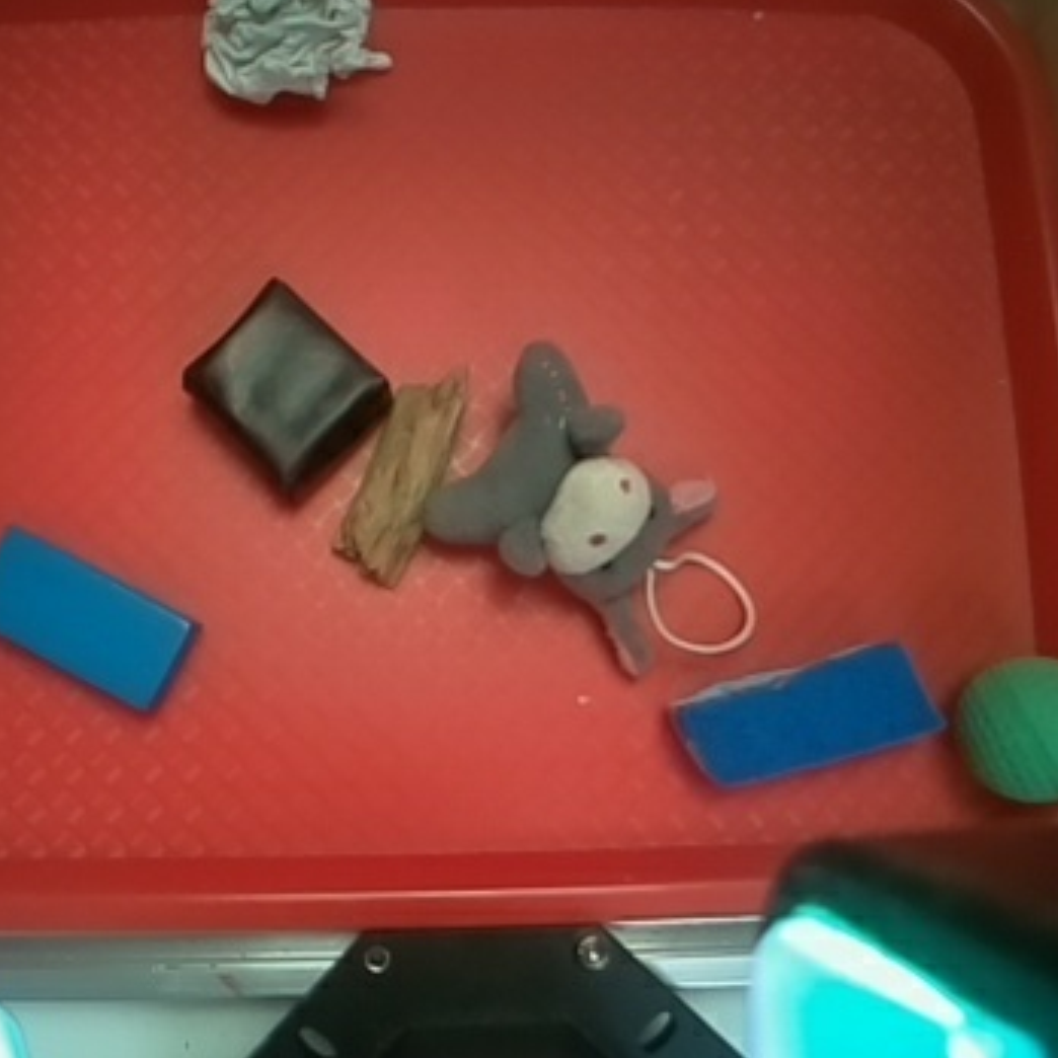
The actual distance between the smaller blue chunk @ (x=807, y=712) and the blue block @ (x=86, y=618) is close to 20.1 centimetres.
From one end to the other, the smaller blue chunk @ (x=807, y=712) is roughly 6.8 centimetres.
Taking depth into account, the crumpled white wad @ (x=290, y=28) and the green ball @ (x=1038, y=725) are 28.7 centimetres apart.
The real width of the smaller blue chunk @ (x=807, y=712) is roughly 2.8 centimetres.
